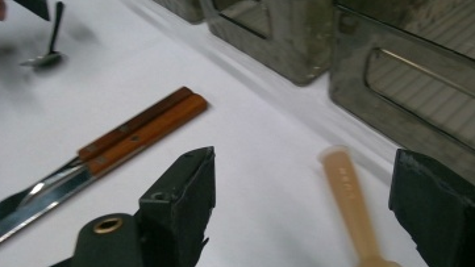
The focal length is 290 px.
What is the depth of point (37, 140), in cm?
23.9
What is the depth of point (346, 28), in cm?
17.1
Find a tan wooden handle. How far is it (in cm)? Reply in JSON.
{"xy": [151, 130], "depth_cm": 21.7}
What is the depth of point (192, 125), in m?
0.228
